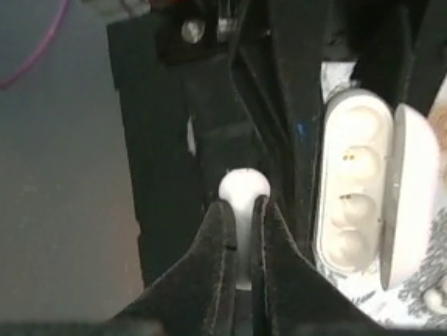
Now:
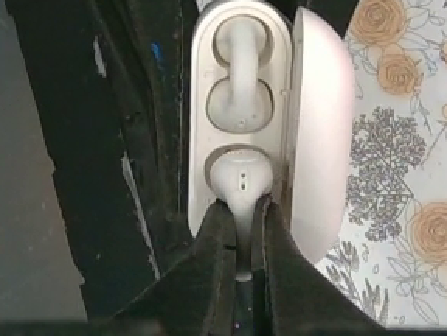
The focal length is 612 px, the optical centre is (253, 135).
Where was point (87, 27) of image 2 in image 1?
[183, 107]
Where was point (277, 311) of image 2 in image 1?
on the gripper
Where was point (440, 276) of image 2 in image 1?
out of view
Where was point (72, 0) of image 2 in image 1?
[172, 84]
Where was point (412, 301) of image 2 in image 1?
out of view
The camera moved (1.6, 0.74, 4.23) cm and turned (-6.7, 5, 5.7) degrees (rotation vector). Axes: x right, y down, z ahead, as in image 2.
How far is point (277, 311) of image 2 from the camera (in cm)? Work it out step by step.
In image 1: it moves with the camera, so can't triangulate
Depth by eye ≈ 8.1 cm
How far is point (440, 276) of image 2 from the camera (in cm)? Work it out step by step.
In image 1: out of view, so can't triangulate
Depth by eye ≈ 38.1 cm
